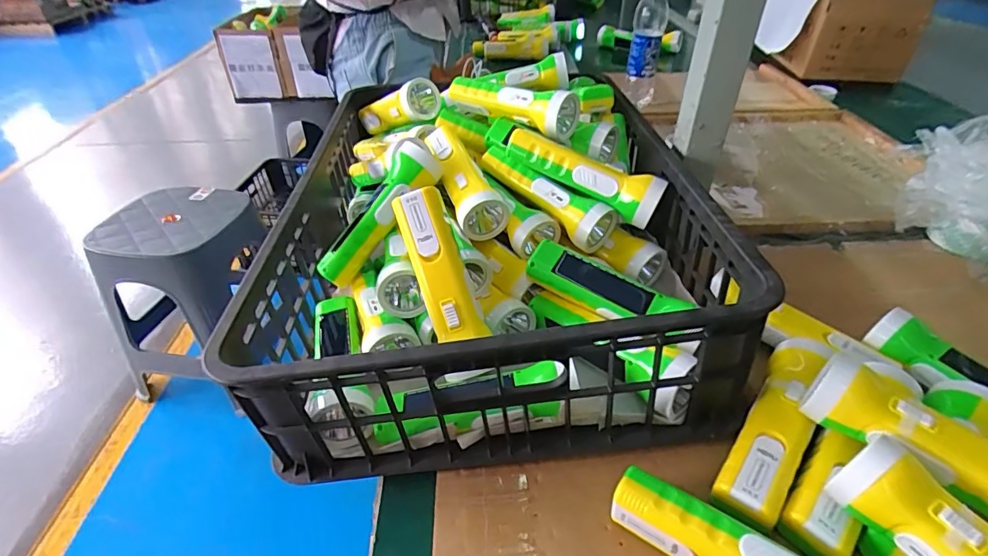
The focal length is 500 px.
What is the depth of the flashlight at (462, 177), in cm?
57.1
